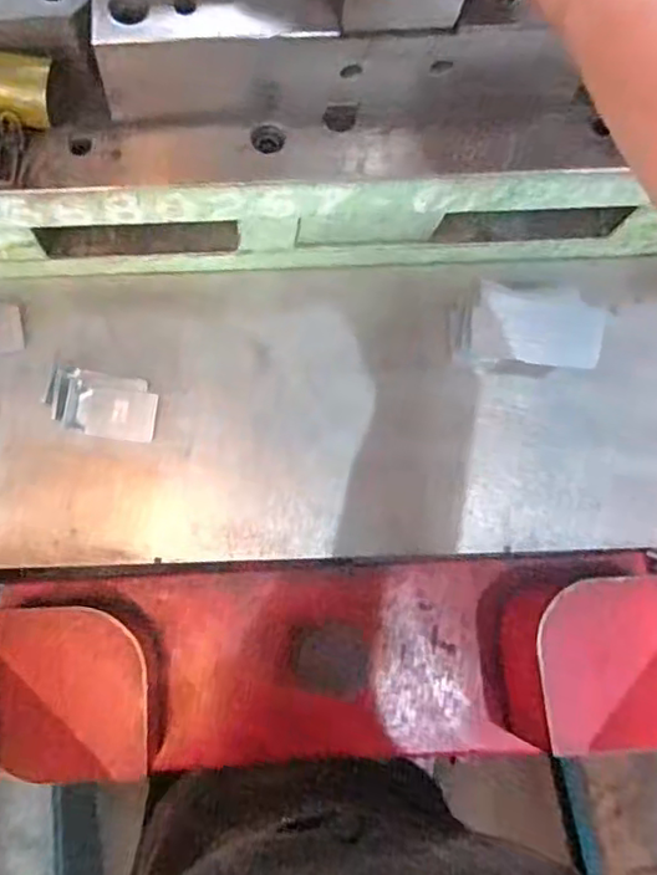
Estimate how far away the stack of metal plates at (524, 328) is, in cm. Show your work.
Edge pixels: (464, 325), (604, 336)
Physical span ≈ 10.2 cm
Apparent span = sqrt((604 - 464)^2 + (336 - 325)^2) = 140 px
Focal length ≈ 720 px
Distance from the camera = focal length * physical span / apparent span = 720 * 10.2 / 140 = 52.5 cm
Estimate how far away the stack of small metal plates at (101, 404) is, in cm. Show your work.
Edge pixels: (44, 396), (158, 416)
Physical span ≈ 8.4 cm
Apparent span = sqrt((158 - 44)^2 + (416 - 396)^2) = 116 px
Distance from the camera = focal length * physical span / apparent span = 720 * 8.4 / 116 = 52.1 cm
